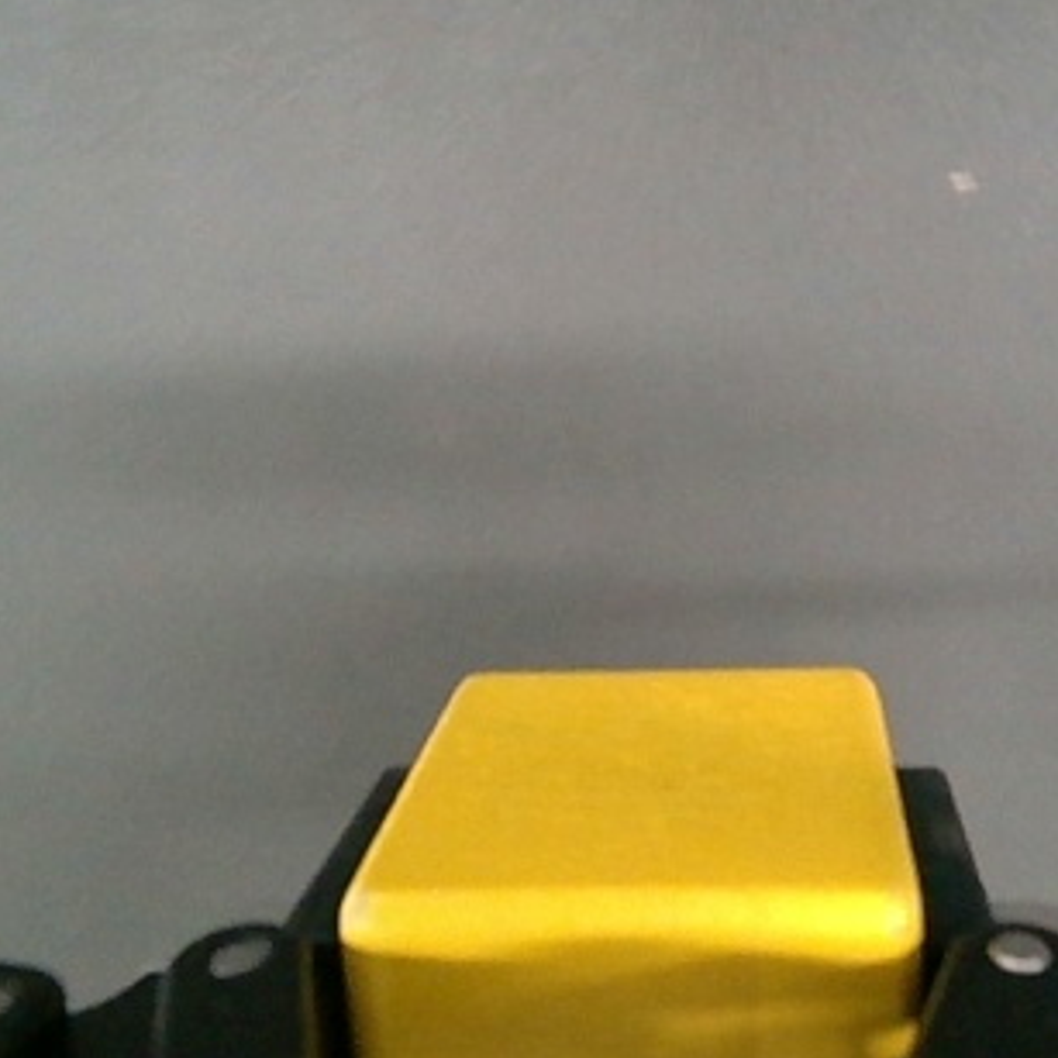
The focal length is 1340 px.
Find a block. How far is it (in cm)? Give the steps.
Location: (632, 877)
Endpoints: (339, 937), (921, 937)
Size in the image = 921 - 339 = 582 px
Real size ~ 5.0 cm
Depth = focal length * real size / size in the image = 1340 * 5.0 / 582 = 11.5 cm
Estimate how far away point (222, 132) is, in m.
0.289
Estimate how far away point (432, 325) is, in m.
0.295
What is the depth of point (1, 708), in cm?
32.1
